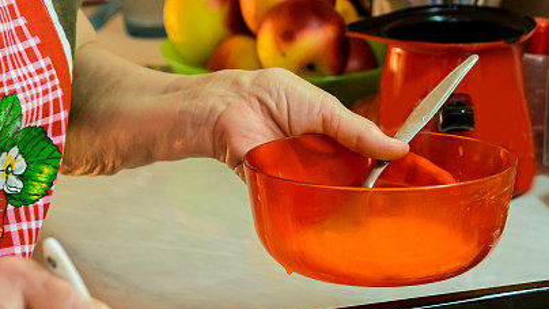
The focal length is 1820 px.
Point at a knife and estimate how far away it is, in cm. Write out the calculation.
Position in the image: (424, 112)
Endpoints: (363, 187), (473, 55)
Size in pixels = √((473 - 363)² + (187 - 55)²) = 172 px
Actual size ≈ 10.9 cm
Depth = focal length × actual size / size in pixels = 1820 × 10.9 / 172 = 115.3 cm
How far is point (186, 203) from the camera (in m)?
1.481
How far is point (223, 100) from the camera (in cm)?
125.1
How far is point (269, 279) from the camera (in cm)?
132.5
